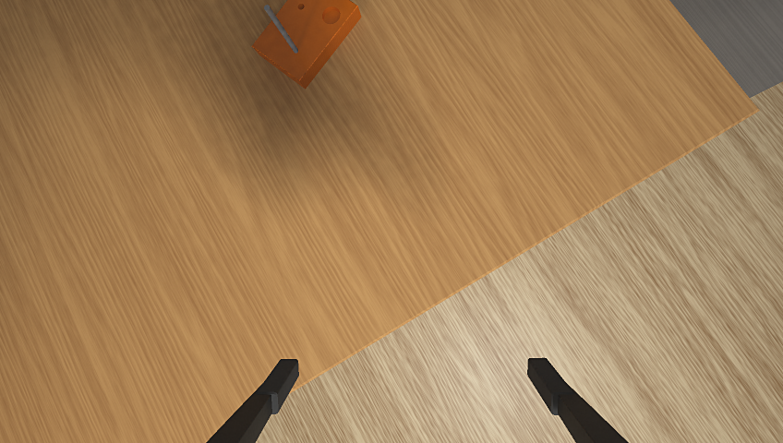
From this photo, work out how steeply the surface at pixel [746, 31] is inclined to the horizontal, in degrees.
90 deg.
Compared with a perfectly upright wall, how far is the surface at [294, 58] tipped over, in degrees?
90 deg.
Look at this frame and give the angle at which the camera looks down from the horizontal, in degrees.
82 deg.
